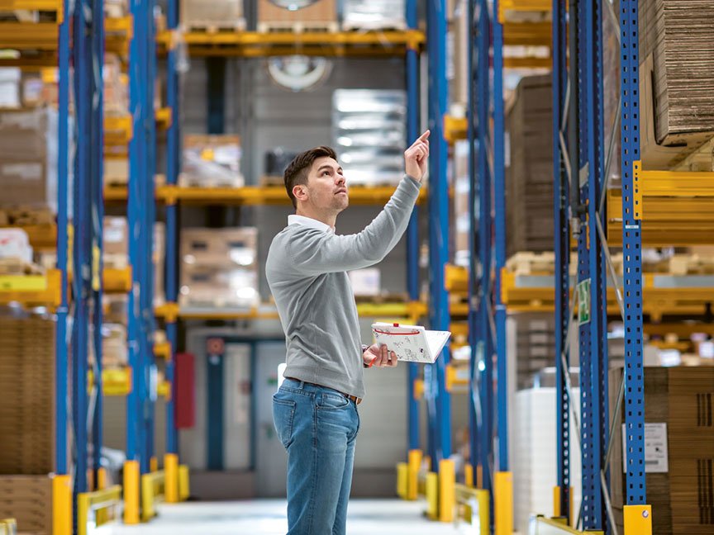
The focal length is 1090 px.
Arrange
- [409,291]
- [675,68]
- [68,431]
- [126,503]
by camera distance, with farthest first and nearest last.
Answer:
[409,291] > [126,503] > [68,431] > [675,68]

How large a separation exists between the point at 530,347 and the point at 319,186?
5931 millimetres

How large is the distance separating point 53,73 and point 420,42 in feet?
14.7

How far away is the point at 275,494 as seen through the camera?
1387cm

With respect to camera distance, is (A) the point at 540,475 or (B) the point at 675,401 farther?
(A) the point at 540,475

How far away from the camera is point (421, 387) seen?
13125mm

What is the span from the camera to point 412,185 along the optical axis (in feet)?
10.9

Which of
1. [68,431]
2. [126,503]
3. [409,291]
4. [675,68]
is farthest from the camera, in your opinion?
[409,291]

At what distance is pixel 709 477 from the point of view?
5.16 meters

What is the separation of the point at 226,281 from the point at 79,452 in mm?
5390

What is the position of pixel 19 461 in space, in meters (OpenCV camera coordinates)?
(-2.35, 1.36, 7.59)

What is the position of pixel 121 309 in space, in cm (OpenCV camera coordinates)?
(-283, 50, 1309)

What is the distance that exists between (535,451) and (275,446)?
6.75m

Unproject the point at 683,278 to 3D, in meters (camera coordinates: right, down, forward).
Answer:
(2.20, 0.08, 7.34)

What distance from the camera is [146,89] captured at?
12.4 metres

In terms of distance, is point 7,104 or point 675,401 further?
point 7,104

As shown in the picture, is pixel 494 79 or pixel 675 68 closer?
pixel 675 68

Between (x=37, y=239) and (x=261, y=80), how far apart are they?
6376 millimetres

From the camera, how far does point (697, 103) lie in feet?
14.9

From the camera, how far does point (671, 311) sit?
10805 millimetres

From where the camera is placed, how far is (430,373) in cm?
1218

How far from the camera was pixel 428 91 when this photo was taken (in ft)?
41.9

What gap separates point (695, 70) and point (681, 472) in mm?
1881
